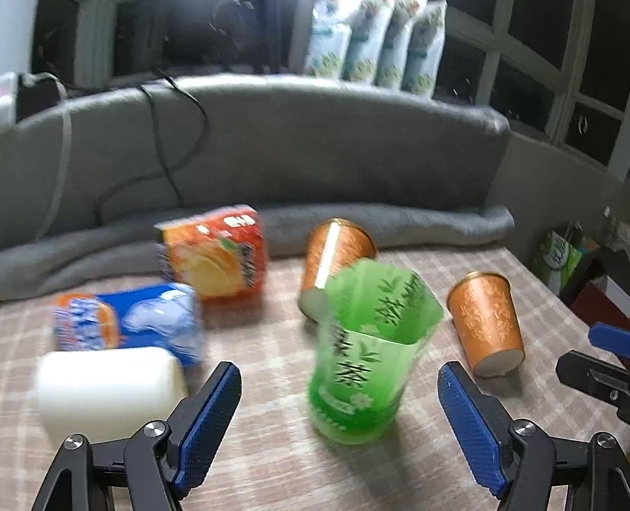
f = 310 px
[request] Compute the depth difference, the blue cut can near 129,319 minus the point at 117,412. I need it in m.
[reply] About 0.063 m
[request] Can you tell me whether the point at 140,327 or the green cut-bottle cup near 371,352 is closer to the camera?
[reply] The green cut-bottle cup near 371,352
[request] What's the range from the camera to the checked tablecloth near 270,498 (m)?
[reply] About 0.153 m
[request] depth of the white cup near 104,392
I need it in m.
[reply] About 0.134 m
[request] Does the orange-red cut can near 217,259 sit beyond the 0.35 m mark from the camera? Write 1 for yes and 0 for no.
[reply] 0
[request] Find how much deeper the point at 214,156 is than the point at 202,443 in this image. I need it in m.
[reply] About 0.251 m
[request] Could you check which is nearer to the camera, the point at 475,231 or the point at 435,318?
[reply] The point at 435,318
